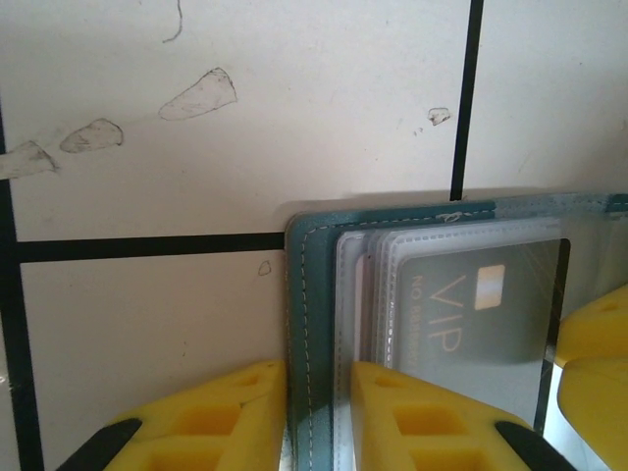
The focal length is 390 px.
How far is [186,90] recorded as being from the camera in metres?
0.074

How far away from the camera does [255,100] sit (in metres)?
0.079

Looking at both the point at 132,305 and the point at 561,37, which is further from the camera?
the point at 561,37

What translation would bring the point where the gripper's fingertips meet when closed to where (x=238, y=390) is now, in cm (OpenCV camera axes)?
(-1.5, -0.5, -2.0)

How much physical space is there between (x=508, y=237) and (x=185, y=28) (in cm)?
8.6

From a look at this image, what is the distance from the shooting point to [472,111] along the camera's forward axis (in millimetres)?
99

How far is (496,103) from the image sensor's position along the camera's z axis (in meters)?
0.102

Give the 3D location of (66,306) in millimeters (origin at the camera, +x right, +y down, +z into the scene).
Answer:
(-47, 13, 74)

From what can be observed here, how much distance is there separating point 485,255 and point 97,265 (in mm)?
86

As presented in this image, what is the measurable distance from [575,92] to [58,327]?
0.143m

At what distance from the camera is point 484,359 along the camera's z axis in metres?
0.102

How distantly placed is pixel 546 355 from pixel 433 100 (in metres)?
0.080

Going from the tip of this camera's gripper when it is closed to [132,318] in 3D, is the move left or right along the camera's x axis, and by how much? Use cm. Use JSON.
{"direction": "left", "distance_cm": 3.8}

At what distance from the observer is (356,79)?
8.6cm

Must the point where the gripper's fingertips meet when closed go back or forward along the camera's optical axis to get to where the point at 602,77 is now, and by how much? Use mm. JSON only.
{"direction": "forward", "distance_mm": 20}

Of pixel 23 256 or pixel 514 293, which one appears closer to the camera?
pixel 23 256

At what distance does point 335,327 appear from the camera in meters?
0.089

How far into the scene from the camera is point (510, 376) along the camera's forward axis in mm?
107

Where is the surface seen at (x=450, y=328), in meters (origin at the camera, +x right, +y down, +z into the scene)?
(0.034, 0.022, 0.095)

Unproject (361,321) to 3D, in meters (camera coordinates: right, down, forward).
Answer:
(0.011, 0.019, 0.089)

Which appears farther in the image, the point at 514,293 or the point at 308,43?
the point at 514,293

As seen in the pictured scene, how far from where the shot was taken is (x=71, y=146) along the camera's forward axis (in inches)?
2.73

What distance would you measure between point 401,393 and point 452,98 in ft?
0.232

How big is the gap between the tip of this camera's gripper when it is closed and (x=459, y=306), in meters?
0.039

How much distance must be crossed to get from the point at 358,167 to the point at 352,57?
2.4 cm
